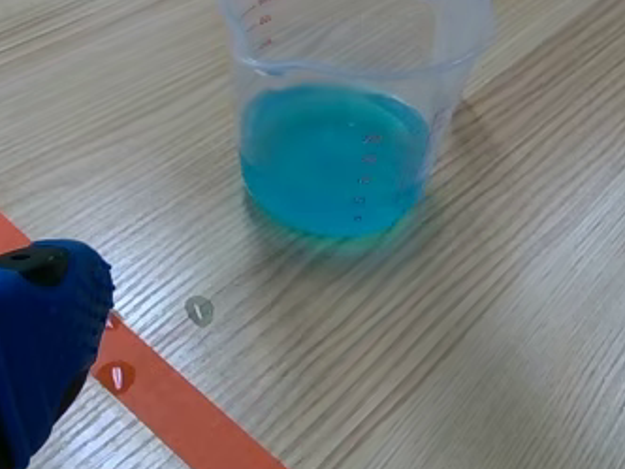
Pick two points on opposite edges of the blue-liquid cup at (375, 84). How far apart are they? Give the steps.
Real size ≈ 7.8 cm
Edges: (233, 87), (463, 83)
Size in the image = √((463 − 233)² + (87 − 83)²) = 230 px
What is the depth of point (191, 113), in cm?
33.6
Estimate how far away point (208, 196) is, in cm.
30.2
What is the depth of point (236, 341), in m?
0.256
